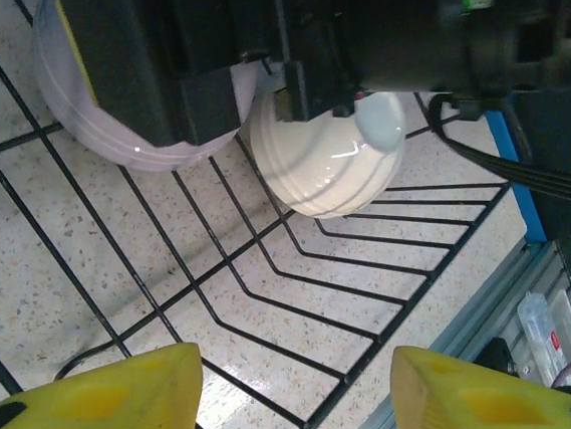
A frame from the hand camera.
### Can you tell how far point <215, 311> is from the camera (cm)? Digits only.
25.5

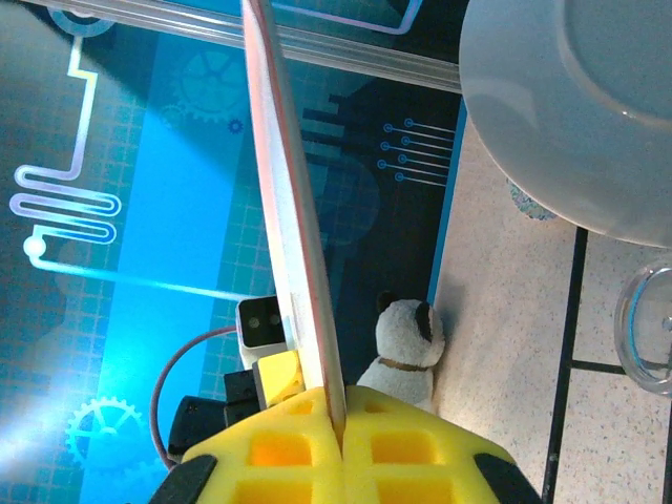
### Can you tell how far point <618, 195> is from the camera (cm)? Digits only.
17.3

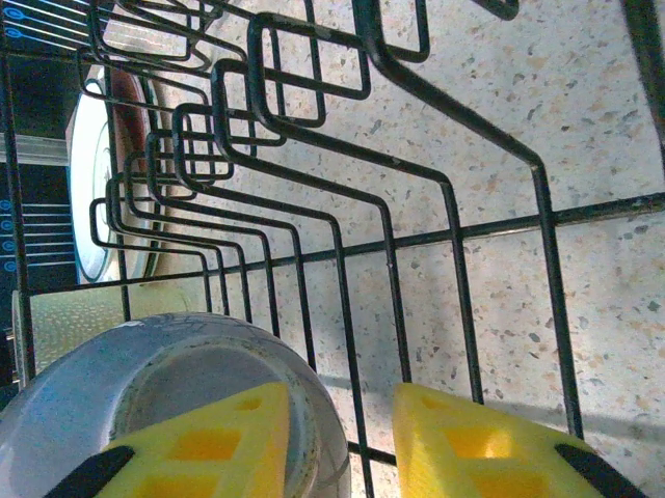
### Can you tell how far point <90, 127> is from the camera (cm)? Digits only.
43.7

